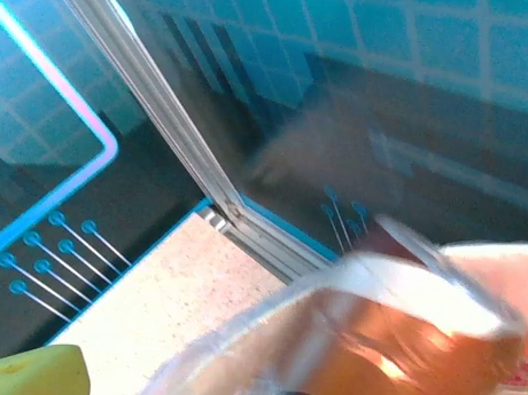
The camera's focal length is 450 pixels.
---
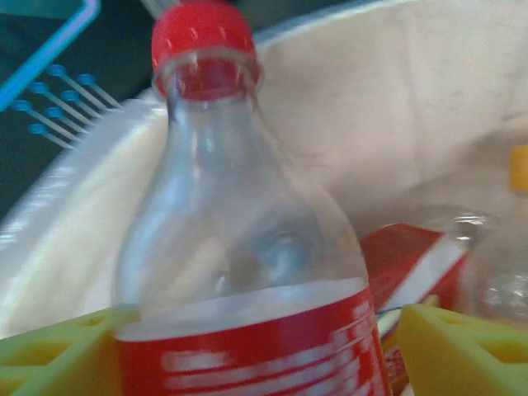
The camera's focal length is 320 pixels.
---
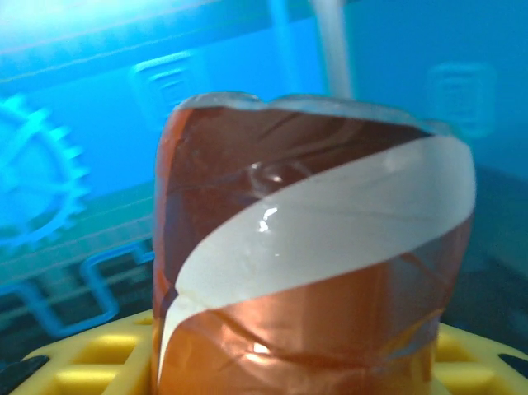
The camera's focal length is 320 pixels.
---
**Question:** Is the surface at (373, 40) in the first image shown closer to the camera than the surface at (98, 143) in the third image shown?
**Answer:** Yes

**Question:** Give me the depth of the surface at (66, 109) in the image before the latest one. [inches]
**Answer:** ~20.5 in

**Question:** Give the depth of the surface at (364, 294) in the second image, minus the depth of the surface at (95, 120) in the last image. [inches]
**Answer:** -17.8 in

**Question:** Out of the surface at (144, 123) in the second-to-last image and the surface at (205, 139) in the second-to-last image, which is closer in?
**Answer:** The surface at (205, 139) in the second-to-last image

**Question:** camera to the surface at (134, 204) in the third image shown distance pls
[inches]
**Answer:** ~23.5 in

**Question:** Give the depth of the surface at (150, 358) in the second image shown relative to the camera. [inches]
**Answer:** ~2.6 in

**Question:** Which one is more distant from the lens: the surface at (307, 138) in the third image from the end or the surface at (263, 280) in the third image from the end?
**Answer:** The surface at (263, 280) in the third image from the end

